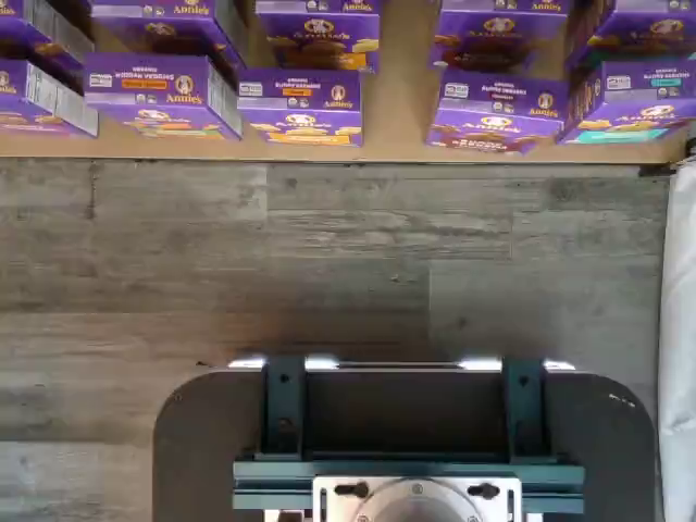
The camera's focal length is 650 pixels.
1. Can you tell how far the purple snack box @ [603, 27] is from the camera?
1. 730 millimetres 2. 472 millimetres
1
